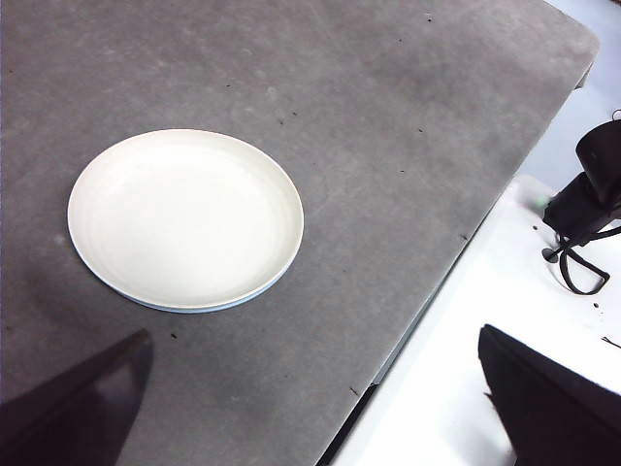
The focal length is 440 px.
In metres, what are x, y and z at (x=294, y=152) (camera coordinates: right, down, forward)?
(-0.027, -0.092, 0.502)

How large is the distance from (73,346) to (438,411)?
0.304 m

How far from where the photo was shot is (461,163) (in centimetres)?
55.5

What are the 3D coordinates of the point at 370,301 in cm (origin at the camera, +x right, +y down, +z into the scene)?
(5.1, 6.6, 42.5)

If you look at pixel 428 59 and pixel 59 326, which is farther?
pixel 428 59

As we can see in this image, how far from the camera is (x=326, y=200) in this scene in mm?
477

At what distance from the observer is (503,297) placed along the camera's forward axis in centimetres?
45.8

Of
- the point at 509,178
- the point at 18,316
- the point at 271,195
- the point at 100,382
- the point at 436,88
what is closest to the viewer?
the point at 100,382

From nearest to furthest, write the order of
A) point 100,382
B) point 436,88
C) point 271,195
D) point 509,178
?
point 100,382
point 271,195
point 509,178
point 436,88

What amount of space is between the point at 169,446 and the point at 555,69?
764mm

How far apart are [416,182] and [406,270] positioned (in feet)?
0.404

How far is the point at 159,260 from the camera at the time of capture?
1.304ft

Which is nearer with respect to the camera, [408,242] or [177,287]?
[177,287]

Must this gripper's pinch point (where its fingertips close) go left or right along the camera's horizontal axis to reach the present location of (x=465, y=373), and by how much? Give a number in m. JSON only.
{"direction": "right", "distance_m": 0.134}

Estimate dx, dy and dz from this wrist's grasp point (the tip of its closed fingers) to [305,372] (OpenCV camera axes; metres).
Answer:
(-0.012, 0.089, 0.253)

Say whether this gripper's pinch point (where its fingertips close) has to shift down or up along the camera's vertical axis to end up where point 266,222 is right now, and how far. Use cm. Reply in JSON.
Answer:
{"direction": "up", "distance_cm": 4.0}

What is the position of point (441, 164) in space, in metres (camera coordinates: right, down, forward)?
(0.154, -0.086, 0.548)

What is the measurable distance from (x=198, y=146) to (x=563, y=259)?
41.8 centimetres

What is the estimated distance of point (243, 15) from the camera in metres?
0.614

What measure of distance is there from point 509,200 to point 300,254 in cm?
27.5

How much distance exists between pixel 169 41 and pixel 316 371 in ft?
1.442

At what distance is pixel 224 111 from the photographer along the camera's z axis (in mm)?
512

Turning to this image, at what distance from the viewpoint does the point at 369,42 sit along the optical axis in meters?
0.648

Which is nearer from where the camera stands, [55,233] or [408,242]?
[55,233]

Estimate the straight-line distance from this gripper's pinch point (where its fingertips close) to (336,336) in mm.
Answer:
283

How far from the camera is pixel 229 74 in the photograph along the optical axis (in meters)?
0.546

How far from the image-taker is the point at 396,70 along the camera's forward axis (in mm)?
628
